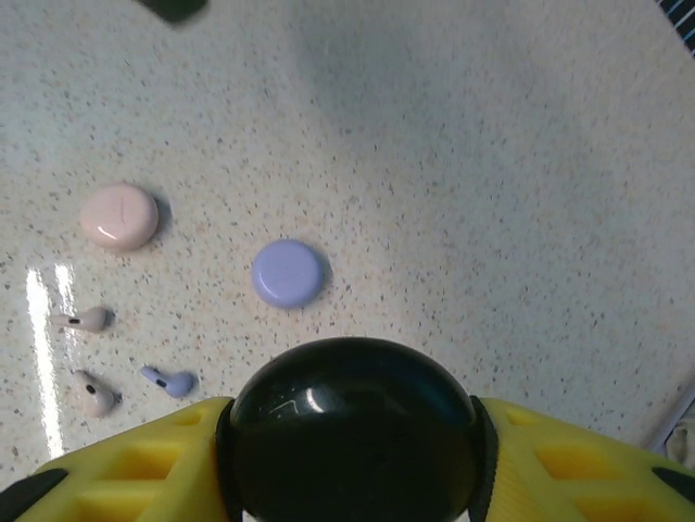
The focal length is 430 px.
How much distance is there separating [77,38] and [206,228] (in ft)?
0.667

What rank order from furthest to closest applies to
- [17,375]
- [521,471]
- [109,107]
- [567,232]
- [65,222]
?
1. [567,232]
2. [109,107]
3. [65,222]
4. [17,375]
5. [521,471]

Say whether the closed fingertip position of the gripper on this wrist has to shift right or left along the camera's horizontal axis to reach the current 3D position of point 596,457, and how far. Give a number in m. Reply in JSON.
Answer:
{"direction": "right", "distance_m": 0.038}

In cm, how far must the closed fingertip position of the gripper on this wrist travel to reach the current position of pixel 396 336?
21.8

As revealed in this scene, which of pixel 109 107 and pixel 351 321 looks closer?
pixel 351 321

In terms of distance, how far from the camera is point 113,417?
263 millimetres

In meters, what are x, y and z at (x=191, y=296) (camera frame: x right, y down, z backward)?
(-0.109, 0.021, -0.294)

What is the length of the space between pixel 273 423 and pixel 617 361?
1.129ft

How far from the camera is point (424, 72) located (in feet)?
1.287

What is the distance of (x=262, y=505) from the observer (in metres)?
0.073

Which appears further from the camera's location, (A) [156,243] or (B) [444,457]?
(A) [156,243]

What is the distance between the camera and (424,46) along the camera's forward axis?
0.403 m

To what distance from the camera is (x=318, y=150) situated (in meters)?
0.348

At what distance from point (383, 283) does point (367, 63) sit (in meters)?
0.208

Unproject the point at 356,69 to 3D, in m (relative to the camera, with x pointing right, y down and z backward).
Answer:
(0.007, -0.177, -0.382)

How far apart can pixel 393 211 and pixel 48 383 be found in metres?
0.264

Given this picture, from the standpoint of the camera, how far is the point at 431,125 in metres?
0.374

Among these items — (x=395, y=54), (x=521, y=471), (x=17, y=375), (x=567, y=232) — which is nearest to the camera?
(x=521, y=471)

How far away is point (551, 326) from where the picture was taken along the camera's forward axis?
0.329 meters

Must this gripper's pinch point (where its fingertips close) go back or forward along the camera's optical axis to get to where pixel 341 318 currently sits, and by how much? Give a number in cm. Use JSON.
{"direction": "forward", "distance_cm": 21.3}

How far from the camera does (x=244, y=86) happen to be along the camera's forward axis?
357 millimetres

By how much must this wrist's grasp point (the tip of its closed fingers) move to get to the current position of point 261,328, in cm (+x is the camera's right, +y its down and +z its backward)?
(-6.2, 0.9, -20.2)

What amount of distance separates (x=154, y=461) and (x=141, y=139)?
0.315 metres

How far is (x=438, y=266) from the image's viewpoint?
0.330 meters

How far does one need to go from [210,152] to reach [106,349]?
0.530 ft

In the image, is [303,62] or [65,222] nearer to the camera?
[65,222]

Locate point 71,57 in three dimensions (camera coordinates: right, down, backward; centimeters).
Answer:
(-22.5, -16.9, -34.1)
